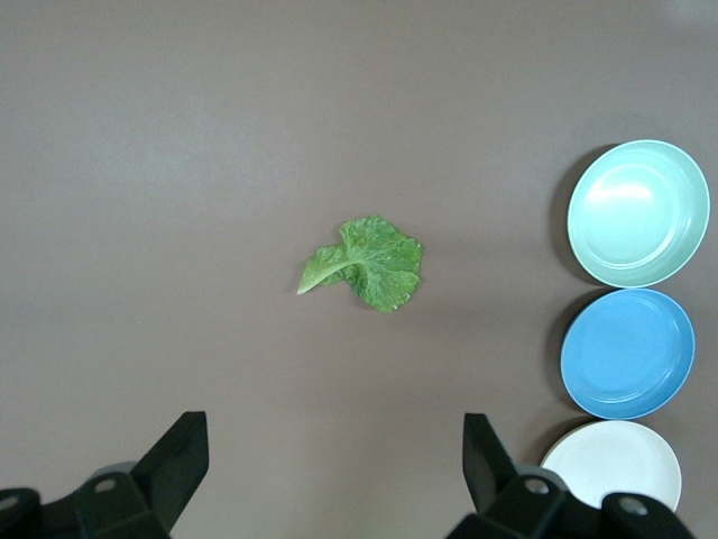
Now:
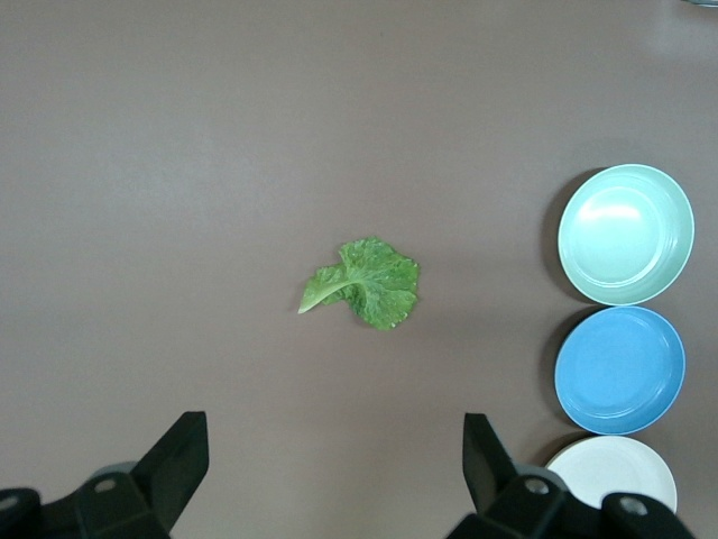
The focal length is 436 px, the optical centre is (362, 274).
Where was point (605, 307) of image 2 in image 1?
[614, 289]
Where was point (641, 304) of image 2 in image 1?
[651, 287]
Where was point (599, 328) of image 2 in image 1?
[607, 311]
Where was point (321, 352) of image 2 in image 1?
[321, 334]
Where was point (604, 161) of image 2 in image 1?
[617, 136]
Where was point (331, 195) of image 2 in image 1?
[331, 172]
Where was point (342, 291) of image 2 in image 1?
[343, 271]
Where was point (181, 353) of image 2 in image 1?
[177, 335]
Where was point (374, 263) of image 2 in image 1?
[376, 242]
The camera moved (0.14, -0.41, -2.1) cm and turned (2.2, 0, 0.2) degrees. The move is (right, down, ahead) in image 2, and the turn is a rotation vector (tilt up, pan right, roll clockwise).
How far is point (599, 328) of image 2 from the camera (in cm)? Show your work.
In image 1: (607, 311)
Lens distortion: small
Corrected for the turn = (607, 311) rotated by (-2.2, 0, -0.2) degrees = (608, 327)
Disparity in x = 608 - 599 = 9 px, too small to triangulate
Depth by eye ≈ 63.6 cm
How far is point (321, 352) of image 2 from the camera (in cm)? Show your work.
In image 1: (321, 334)
Lens distortion: small
Corrected for the turn = (321, 334) rotated by (-2.2, 0, -0.2) degrees = (321, 351)
Disparity in y = 351 - 352 = -1 px, too small to triangulate
Depth by eye ≈ 62.8 cm
